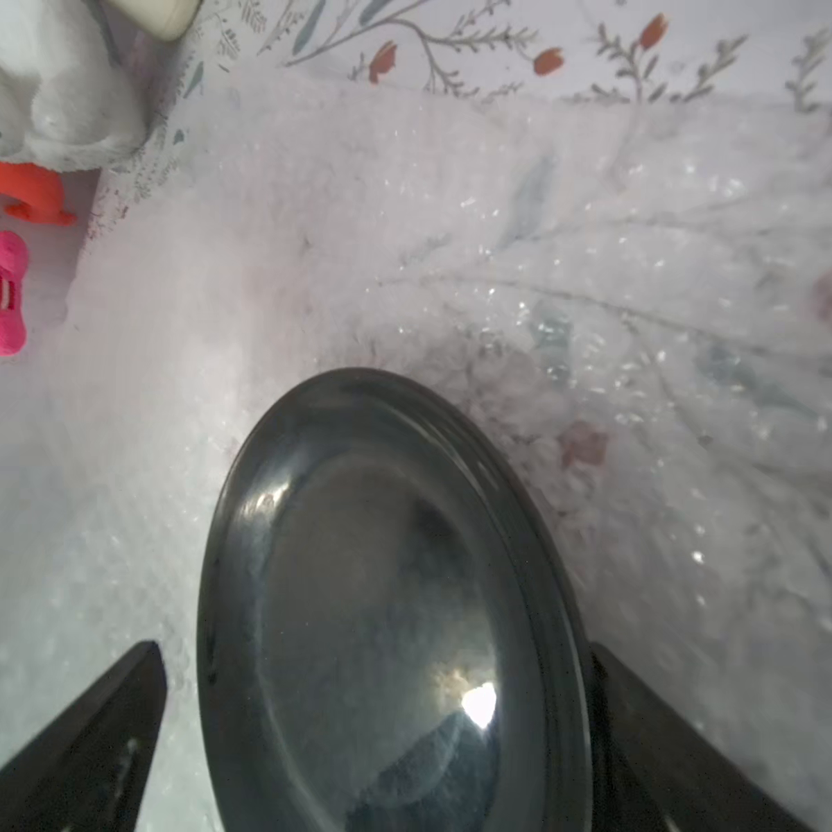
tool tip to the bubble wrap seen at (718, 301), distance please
10.3 cm

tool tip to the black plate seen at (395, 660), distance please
3.1 cm

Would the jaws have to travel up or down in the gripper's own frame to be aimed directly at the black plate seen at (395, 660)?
down

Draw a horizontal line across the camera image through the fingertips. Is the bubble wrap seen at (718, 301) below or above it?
above

